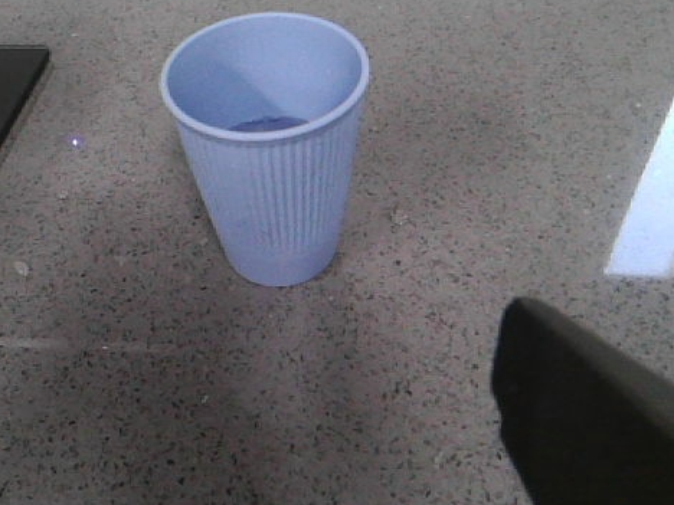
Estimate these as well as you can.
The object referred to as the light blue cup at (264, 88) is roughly 115 millimeters long.
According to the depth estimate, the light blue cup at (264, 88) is 326 millimeters from the camera.
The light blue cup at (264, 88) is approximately 69 millimeters in width.
